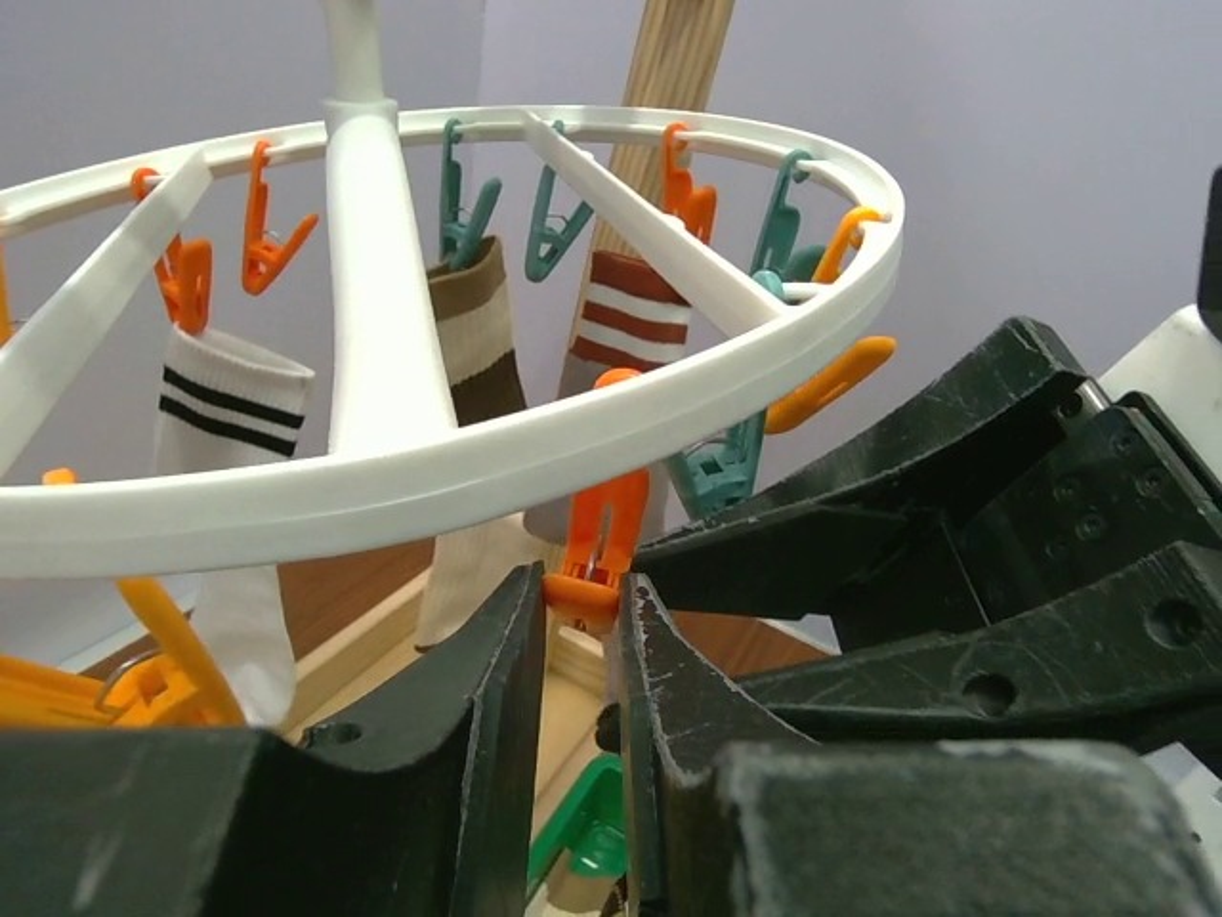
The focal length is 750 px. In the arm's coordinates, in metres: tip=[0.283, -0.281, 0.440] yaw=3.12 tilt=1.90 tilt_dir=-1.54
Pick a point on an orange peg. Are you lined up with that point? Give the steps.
Orange peg: at (596, 545)
Going straight down, the gripper lands at: (582, 587)
Offset right in the image ≈ 0.002 m
Offset up in the image ≈ 0.008 m
Image right, in the arm's axes = (cos(yaw), sin(yaw)) = (cos(3.12), sin(3.12)) = (-1.000, 0.022)
Image up, in the arm's axes = (-sin(yaw), cos(yaw)) = (-0.022, -1.000)
Move = offset right · image right + offset up · image up = 0.002 · (-1.000, 0.022) + 0.008 · (-0.022, -1.000) = (-0.002, -0.008) m
Goal = tip + move = (0.283, -0.281) + (-0.002, -0.008) = (0.281, -0.289) m
Length of the move = √((-0.002)² + (-0.008)²) = 0.008 m
Lined up (within 0.02 m)? 0.008 < 0.02, so yes
